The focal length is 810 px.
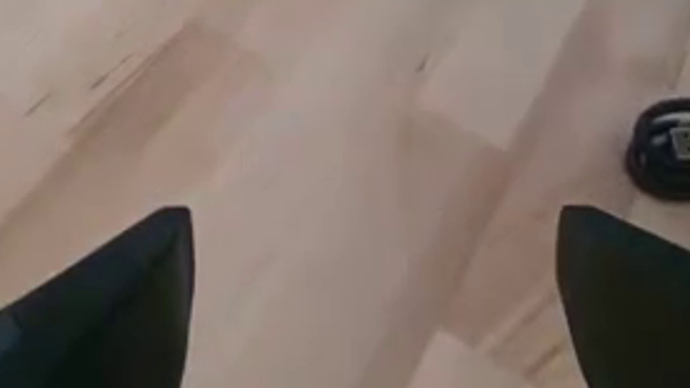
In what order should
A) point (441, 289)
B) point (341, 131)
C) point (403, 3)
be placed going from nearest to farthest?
point (441, 289) < point (341, 131) < point (403, 3)

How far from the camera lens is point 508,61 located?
34.2 centimetres

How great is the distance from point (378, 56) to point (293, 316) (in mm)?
117

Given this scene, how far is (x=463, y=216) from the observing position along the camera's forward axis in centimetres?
29.9

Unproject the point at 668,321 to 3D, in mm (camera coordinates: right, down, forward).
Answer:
(32, 12, 83)

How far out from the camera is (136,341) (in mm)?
82

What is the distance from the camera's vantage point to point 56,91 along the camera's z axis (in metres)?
0.288

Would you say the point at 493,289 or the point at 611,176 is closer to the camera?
the point at 493,289

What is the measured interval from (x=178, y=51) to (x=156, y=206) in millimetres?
68

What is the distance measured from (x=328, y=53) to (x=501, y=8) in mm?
87

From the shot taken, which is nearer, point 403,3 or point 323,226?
point 323,226

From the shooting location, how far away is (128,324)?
0.258 ft

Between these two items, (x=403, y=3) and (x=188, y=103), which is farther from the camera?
(x=403, y=3)

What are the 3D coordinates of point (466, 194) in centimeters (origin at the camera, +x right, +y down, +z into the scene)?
(4.4, -0.1, 30.4)

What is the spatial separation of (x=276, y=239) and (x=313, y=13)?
106 millimetres

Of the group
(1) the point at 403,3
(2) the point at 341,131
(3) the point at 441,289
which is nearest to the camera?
(3) the point at 441,289

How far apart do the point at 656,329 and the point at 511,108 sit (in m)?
0.250

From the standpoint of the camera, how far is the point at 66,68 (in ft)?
0.966

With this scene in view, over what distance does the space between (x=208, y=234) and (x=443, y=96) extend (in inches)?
4.44

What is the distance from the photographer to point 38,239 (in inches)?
10.25

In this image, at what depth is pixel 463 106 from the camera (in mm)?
325

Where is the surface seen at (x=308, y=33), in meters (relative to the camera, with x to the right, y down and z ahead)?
(-0.015, -0.066, 0.327)

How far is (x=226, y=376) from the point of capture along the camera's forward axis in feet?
0.830
